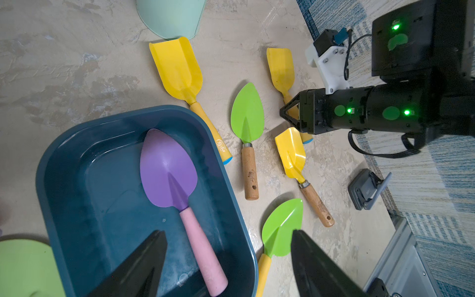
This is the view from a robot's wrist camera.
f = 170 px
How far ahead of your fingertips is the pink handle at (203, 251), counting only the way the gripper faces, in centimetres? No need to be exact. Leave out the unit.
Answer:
7
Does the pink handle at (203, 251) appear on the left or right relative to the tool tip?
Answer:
left
